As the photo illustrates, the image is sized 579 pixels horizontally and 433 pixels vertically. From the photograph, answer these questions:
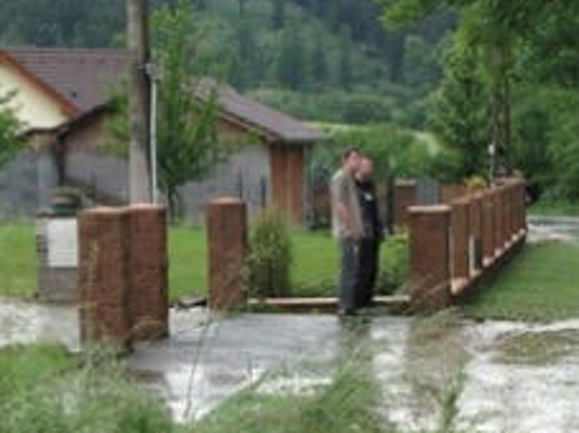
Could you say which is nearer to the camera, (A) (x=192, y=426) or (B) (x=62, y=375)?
(A) (x=192, y=426)

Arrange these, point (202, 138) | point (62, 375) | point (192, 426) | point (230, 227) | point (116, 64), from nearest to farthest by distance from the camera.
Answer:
point (192, 426)
point (62, 375)
point (230, 227)
point (202, 138)
point (116, 64)

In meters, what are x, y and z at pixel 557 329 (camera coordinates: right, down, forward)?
(2.50, 1.06, 13.68)

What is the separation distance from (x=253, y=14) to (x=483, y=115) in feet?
59.3

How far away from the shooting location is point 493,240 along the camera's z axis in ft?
66.9

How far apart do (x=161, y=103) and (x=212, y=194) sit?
56.0 feet

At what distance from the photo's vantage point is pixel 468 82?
51554 mm

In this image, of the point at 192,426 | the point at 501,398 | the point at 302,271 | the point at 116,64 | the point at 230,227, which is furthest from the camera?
the point at 116,64

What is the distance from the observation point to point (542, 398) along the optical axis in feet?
31.7

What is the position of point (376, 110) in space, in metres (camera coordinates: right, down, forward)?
(4.56, -5.57, 76.98)

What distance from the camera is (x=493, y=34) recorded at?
1981 cm

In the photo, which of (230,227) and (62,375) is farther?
(230,227)

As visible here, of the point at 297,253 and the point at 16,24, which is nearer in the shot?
the point at 297,253

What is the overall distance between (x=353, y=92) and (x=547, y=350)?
67345 millimetres

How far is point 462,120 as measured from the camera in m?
56.5

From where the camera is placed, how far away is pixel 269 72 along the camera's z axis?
74.7 metres

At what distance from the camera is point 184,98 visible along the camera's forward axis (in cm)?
2827

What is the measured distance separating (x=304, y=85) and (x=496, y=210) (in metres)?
55.3

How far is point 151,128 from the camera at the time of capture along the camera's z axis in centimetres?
1574

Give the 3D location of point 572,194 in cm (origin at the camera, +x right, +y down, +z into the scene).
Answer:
(1301, -99, 6701)

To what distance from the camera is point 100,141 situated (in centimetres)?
4508

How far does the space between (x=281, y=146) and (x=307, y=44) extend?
30582mm

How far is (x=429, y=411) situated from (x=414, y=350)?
197 centimetres
